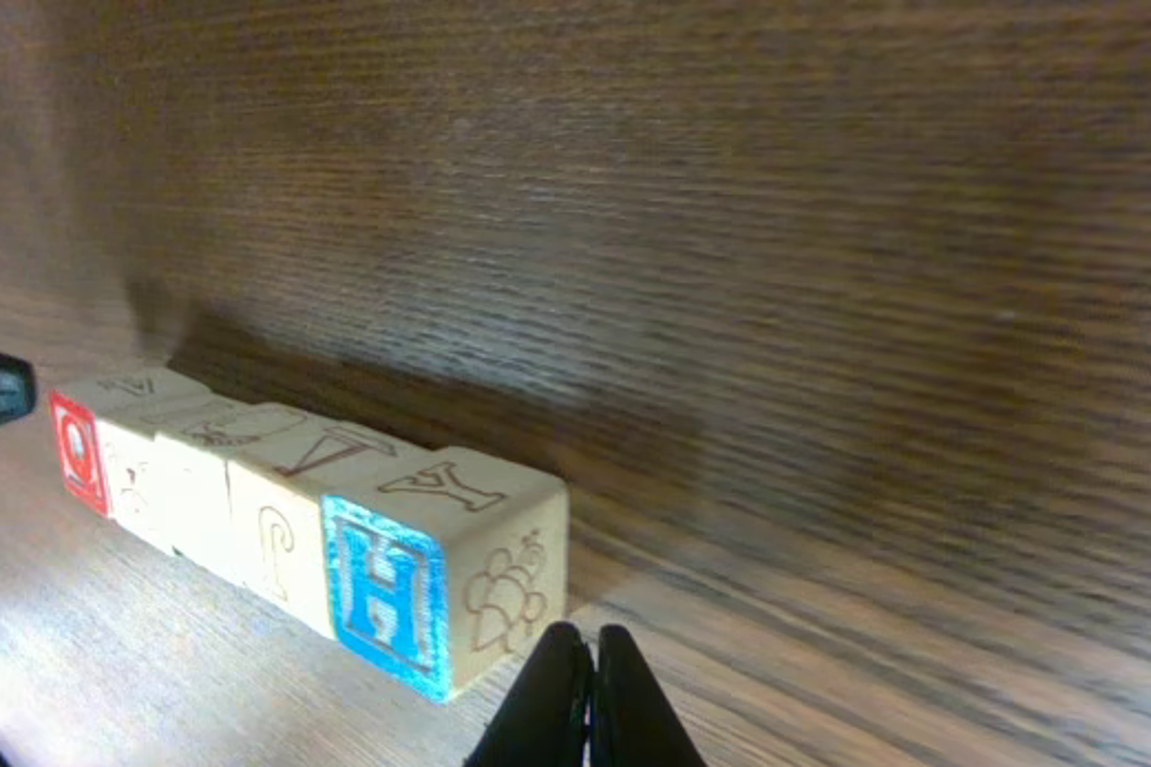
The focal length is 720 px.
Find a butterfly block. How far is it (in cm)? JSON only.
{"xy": [445, 531], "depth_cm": 11.1}
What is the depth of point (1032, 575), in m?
0.089
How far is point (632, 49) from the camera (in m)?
0.105
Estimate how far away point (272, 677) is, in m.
0.217
